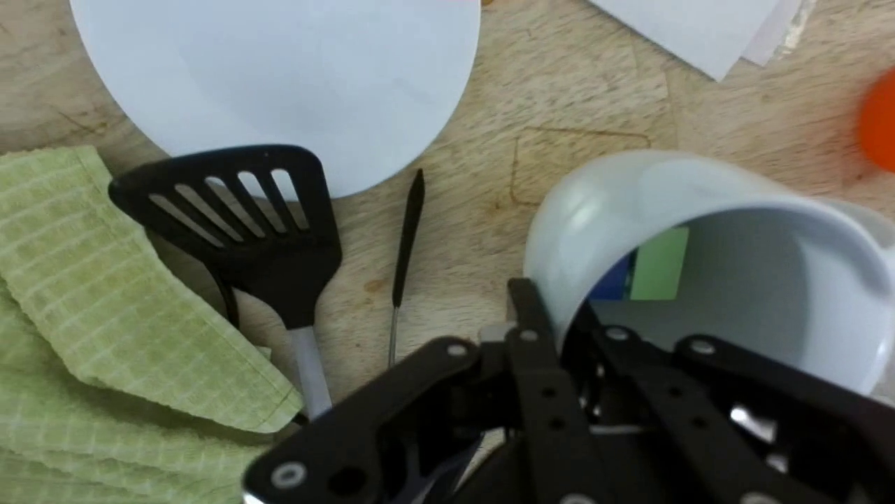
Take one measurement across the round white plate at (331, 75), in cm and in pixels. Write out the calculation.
Physical span ≈ 15.3 cm
Edge pixels: (115, 98), (459, 98)
Span in pixels = 459 - 115 = 344 px
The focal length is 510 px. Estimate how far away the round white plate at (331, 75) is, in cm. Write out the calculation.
Depth = focal length * physical span / span in pixels = 510 * 15.3 / 344 = 22.7 cm
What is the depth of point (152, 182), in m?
0.204
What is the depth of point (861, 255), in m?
0.143
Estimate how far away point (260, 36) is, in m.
0.231
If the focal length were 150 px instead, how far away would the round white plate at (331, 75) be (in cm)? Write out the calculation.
Depth = focal length * physical span / span in pixels = 150 * 15.3 / 344 = 6.7 cm
